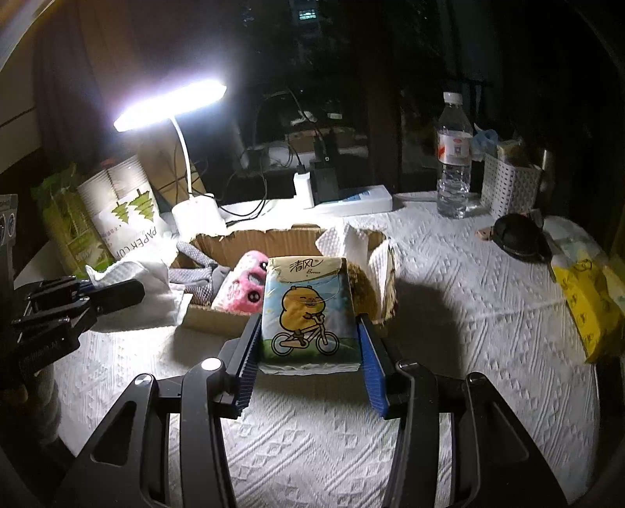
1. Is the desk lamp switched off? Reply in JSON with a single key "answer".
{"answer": "no"}
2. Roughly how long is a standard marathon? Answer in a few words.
About 42.2 kilometres
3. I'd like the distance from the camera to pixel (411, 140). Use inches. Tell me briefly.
Somewhere near 17.7 inches.
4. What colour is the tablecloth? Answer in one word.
White
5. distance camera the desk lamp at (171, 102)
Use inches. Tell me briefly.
Around 8.8 inches.
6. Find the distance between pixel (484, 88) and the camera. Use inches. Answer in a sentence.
It's roughly 13.1 inches from the lens.
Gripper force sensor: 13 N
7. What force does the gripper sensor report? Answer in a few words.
13 N
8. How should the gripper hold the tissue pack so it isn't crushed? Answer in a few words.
Grip its sides gently
